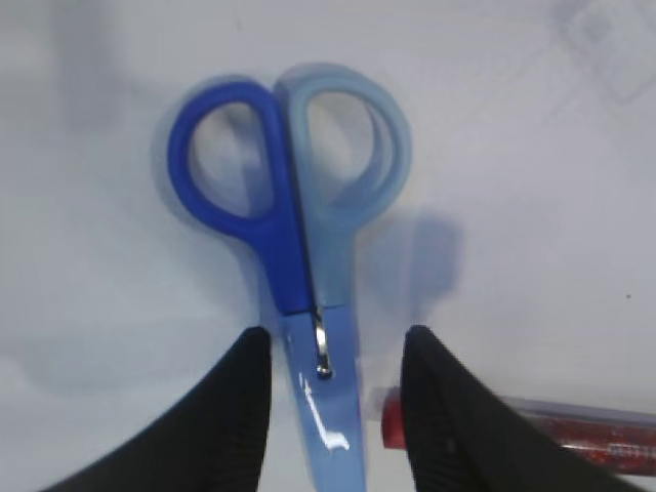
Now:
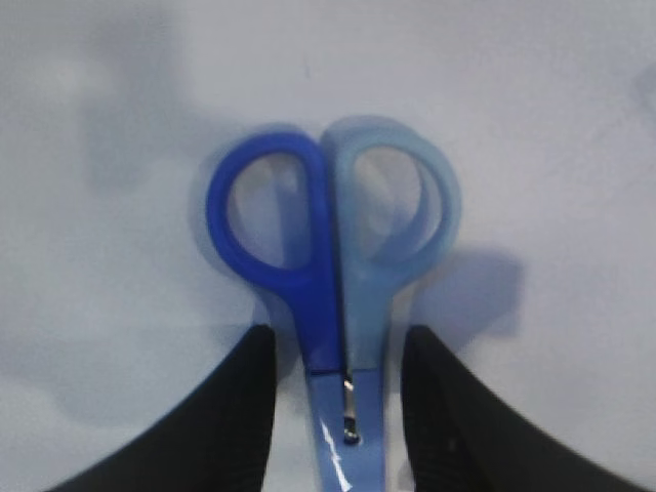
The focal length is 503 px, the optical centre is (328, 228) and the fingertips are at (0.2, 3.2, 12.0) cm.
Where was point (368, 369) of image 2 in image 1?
[336, 305]
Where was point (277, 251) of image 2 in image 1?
[241, 201]
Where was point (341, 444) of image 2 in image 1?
[315, 379]
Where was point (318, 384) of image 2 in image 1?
[289, 325]
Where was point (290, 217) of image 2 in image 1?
[250, 168]
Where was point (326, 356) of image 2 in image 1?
[295, 296]
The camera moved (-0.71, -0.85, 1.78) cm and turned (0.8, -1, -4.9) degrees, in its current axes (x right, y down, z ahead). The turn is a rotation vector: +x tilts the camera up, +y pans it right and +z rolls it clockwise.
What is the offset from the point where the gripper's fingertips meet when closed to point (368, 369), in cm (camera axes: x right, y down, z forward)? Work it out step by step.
In image 1: (336, 305)
Lens distortion: small
Without the rotation = (336, 305) rotated by (-0.8, 1, 4.9) degrees = (338, 313)
Shift in y = 313 − 369 = -56 px
Pixels from centre = 313 − 228 = 85 px
Depth = (focal length × move down − pixels from centre × move ahead) ÷ shift = (503 × (-0.85) − 85 × 1.78) ÷ (-56) = (-427.55 − 151.3) ÷ (-56) = -578.85 ÷ (-56) = 10.3 cm
Right of the camera = (x − centre x) × depth ÷ focal length = (368 − 328) × 10.3 ÷ 503 = 0.8 cm
Down from the camera = (y − centre y) × depth ÷ focal length = (369 − 228) × 10.3 ÷ 503 = 2.9 cm
Offset = (right, down, depth) − fingertips = (0.8, 2.9, 10.3) − (0.2, 3.2, 12.0) = (0.6, -0.3, -1.7) cm
If I closed now, would that point be between the fingertips? yes
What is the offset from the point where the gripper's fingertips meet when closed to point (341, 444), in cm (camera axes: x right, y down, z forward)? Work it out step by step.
In image 1: (315, 379)
Lens distortion: small
Without the rotation = (315, 379) rotated by (-0.8, 1, 4.9) degrees = (311, 385)
Shift in y = 385 − 444 = -59 px
Pixels from centre = 385 − 228 = 157 px
Depth = (focal length × move down − pixels from centre × move ahead) ÷ shift = (503 × (-0.85) − 157 × 1.78) ÷ (-59) = (-427.55 − 279.46) ÷ (-59) = -707.01 ÷ (-59) = 12.0 cm
Right of the camera = (x − centre x) × depth ÷ focal length = (341 − 328) × 12.0 ÷ 503 = 0.3 cm
Down from the camera = (y − centre y) × depth ÷ focal length = (444 − 228) × 12.0 ÷ 503 = 5.2 cm
Offset = (right, down, depth) − fingertips = (0.3, 5.2, 12.0) − (0.2, 3.2, 12.0) = (0.1, 2.0, 0.0) cm
If I closed now, would that point be between the fingertips? maybe
